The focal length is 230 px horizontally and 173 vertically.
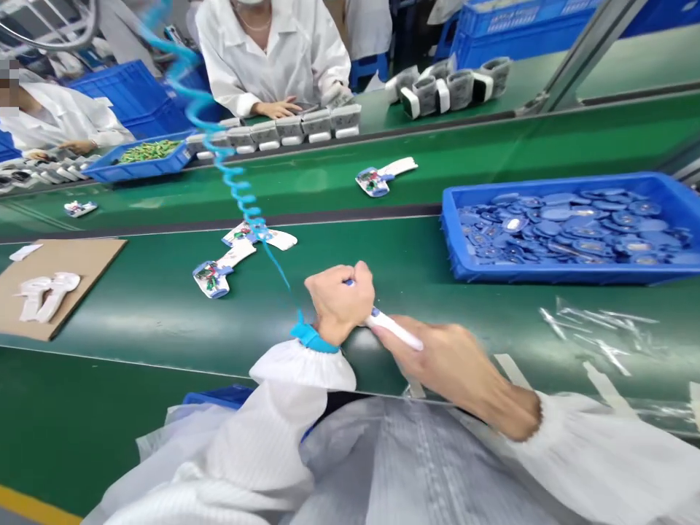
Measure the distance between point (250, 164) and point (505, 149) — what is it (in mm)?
752

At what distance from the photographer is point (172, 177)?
2.292ft

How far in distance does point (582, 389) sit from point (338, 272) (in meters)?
0.305

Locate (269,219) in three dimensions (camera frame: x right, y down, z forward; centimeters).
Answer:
(-17.1, -12.1, 45.9)

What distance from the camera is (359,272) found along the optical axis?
0.935ft

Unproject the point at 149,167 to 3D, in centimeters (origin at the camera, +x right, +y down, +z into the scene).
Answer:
(-61.7, -39.3, 58.8)

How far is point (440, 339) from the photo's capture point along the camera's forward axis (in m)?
0.243

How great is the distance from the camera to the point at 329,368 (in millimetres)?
237

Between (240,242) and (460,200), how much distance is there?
39.8 centimetres

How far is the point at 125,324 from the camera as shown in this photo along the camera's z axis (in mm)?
357

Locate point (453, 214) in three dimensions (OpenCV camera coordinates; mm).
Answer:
(138, -88, 348)

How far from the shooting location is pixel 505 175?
0.787 m

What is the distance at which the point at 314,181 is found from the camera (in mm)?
1076

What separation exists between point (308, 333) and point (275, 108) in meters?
0.988

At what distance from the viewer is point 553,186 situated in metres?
0.389

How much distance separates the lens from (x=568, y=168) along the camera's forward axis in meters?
0.792
